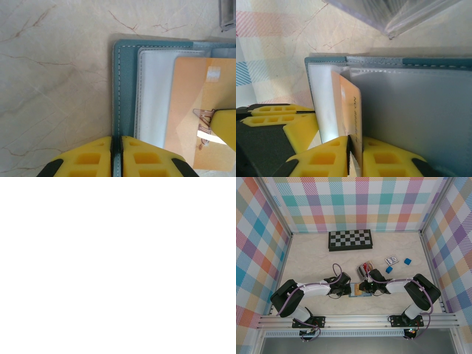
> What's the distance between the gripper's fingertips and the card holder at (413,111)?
4 centimetres
